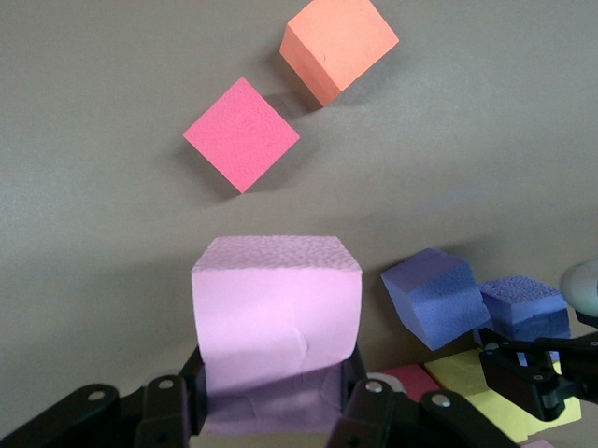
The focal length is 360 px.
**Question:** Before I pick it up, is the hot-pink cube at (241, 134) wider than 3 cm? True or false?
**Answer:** True.

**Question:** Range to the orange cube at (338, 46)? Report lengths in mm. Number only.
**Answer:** 263

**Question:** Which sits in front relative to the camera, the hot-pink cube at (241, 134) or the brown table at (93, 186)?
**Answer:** hot-pink cube

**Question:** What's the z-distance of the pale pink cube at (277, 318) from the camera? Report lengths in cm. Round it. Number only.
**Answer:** 13

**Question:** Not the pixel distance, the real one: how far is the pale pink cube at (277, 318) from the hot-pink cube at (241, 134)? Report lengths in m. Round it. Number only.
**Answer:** 0.17

